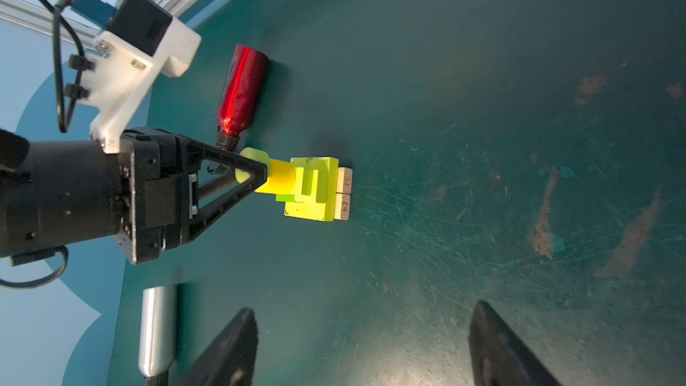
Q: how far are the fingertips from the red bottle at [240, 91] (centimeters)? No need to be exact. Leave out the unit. 38
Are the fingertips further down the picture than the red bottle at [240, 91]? yes
